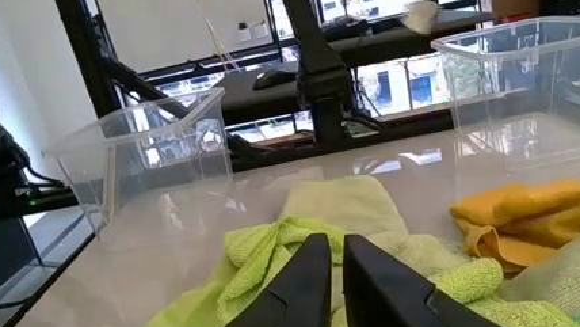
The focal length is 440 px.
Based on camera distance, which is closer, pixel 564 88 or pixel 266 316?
pixel 266 316

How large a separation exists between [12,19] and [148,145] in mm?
3229

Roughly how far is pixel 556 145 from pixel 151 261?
0.52 m

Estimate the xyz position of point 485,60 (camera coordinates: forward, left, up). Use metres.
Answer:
(0.494, -0.219, 0.115)

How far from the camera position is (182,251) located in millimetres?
535

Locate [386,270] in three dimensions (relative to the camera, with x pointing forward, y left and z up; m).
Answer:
(0.083, -0.018, -0.020)

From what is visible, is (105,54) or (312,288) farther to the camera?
(105,54)

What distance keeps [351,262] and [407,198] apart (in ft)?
1.52

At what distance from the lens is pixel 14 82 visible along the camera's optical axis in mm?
3093

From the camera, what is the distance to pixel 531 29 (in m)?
0.69

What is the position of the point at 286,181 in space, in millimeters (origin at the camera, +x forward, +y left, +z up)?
(681, 5, -28)

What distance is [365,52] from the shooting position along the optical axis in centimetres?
114.7

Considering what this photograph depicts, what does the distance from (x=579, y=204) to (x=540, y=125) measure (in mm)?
215

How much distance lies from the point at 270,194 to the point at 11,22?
10.630 ft

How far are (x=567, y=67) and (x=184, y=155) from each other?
0.45 metres

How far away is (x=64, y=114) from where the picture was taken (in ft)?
10.75

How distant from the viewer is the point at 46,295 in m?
0.50

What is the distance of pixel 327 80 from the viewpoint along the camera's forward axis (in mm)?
709

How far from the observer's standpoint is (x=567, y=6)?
2054 millimetres

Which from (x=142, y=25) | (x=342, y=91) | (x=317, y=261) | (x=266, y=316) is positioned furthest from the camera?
(x=142, y=25)

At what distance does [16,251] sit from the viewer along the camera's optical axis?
2.73m

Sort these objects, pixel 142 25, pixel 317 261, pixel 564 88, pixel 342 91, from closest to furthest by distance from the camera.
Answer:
pixel 317 261 < pixel 564 88 < pixel 342 91 < pixel 142 25
